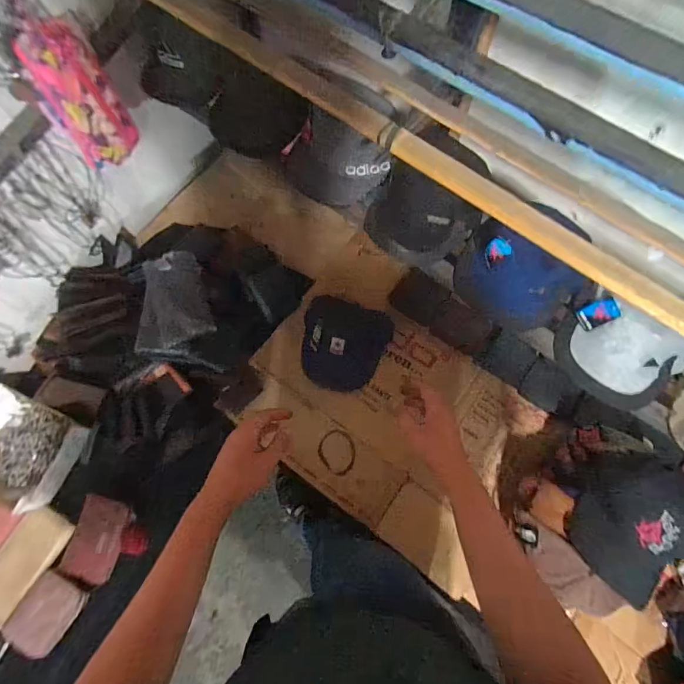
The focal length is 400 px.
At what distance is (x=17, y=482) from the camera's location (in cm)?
80.3

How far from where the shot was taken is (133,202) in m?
0.982

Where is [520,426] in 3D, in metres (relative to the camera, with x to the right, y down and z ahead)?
(0.377, 0.178, 0.837)

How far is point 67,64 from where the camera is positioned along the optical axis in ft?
1.903

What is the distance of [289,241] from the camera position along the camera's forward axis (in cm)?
102.7

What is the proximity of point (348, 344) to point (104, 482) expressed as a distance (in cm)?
57.7

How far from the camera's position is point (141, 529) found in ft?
2.591

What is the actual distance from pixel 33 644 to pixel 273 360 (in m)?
0.660

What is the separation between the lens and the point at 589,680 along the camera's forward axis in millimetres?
344

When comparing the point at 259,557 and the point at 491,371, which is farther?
the point at 259,557

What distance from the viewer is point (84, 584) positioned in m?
0.751

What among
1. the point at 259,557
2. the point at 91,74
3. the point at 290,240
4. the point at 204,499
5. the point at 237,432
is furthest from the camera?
the point at 259,557

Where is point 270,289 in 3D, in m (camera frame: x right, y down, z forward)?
(-0.167, -0.120, 0.920)

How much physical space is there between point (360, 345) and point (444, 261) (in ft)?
0.900

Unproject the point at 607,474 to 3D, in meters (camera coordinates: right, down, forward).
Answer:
(0.415, 0.207, 0.620)

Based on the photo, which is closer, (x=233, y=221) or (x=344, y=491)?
(x=344, y=491)

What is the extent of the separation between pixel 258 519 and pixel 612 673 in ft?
3.251

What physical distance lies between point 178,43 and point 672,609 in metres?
1.412

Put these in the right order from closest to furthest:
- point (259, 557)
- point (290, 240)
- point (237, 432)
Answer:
point (237, 432) → point (290, 240) → point (259, 557)

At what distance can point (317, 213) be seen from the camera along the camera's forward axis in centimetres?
99.6

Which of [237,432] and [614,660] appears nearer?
[237,432]

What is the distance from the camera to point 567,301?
2.252 ft

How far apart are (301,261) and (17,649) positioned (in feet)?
3.109
